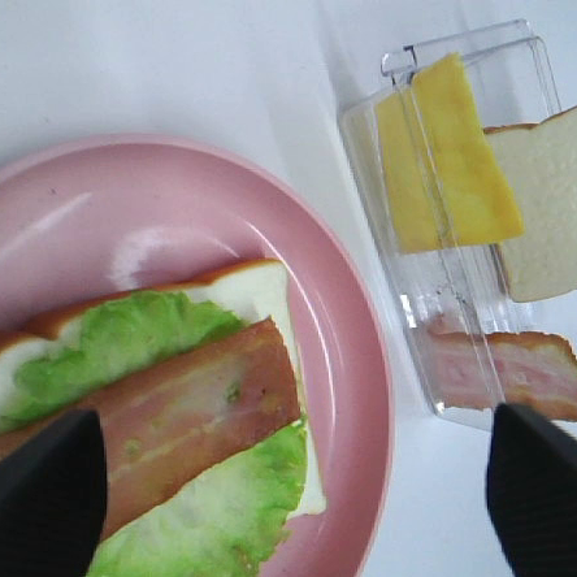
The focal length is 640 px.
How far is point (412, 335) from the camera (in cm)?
35.1
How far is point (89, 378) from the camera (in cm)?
20.6
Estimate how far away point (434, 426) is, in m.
0.36
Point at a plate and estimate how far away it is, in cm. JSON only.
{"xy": [91, 217], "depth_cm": 22.9}
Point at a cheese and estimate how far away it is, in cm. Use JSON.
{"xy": [460, 204], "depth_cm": 28.6}
